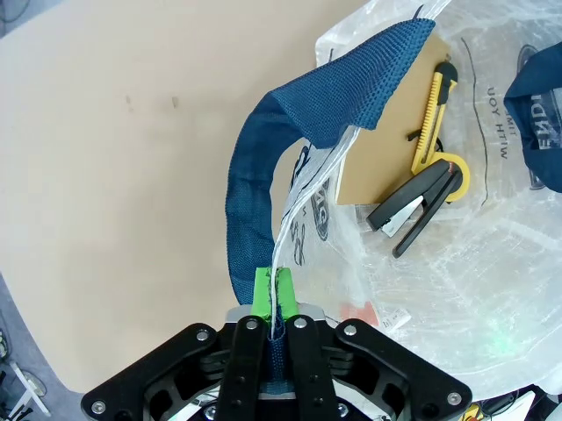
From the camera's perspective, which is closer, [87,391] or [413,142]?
[413,142]

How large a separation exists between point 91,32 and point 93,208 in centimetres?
21.9

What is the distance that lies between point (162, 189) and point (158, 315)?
0.171 m

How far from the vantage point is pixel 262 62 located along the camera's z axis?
32.3 cm

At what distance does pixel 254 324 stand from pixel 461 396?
2.86 inches

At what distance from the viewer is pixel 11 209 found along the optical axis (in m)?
0.337

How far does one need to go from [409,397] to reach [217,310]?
1.150 ft

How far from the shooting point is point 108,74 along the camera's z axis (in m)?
0.308

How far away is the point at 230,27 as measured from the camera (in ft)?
1.012

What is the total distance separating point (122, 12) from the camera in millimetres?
289

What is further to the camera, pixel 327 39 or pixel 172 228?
pixel 172 228

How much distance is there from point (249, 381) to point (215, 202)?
0.293m

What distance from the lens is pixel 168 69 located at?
315 mm

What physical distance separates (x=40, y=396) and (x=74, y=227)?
6.217 ft

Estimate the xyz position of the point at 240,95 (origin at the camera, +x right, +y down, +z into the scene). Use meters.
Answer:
(-0.044, -0.131, 0.330)

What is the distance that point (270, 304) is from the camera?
4.80 inches

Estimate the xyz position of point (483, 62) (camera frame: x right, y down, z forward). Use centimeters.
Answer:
(22.1, -16.6, 26.9)

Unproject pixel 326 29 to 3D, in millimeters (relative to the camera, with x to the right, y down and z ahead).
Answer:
(52, -211, 317)

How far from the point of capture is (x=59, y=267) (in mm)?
363

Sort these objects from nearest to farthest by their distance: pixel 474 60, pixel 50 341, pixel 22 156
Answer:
1. pixel 474 60
2. pixel 22 156
3. pixel 50 341

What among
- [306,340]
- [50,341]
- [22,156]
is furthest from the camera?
[50,341]

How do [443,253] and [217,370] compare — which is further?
[443,253]

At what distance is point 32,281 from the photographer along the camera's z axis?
366 mm
